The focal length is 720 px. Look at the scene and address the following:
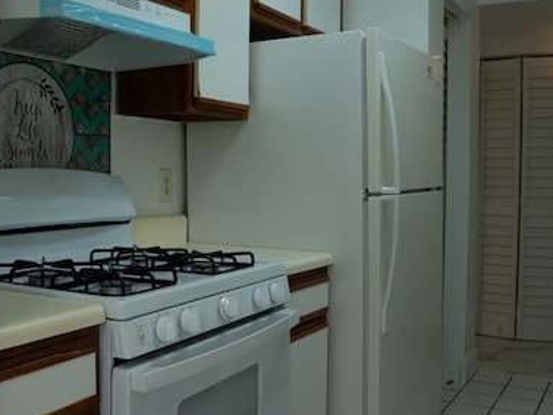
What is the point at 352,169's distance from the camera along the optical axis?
7.84 ft

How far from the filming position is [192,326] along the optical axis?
162 cm

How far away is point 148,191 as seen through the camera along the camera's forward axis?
258 cm

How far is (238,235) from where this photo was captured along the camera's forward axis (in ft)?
8.63

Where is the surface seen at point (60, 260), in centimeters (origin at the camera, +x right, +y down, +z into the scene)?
(-61, 15, 199)

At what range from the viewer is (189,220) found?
2.73 metres

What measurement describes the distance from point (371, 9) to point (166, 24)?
1.58m

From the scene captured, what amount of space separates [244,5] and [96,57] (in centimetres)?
62

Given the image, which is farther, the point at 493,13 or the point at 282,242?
the point at 493,13

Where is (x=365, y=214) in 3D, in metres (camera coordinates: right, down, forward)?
(0.30, 0.02, 2.42)

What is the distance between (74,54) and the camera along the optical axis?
2.03 meters

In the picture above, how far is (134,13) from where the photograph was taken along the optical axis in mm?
1983

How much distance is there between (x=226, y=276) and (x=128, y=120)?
923mm

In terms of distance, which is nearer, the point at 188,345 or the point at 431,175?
the point at 188,345

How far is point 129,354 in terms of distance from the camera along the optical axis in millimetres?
1439

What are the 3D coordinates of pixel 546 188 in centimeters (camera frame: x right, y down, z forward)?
(183, -13, 496)

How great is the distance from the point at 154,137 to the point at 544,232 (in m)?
3.31

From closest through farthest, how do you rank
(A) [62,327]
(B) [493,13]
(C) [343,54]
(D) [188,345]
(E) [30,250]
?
(A) [62,327], (D) [188,345], (E) [30,250], (C) [343,54], (B) [493,13]

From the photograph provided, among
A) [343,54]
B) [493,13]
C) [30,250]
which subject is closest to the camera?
[30,250]

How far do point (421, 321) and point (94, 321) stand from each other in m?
1.74

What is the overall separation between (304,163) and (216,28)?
54 centimetres

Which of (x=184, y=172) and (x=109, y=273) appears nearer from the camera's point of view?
(x=109, y=273)

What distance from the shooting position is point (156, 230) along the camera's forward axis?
100 inches
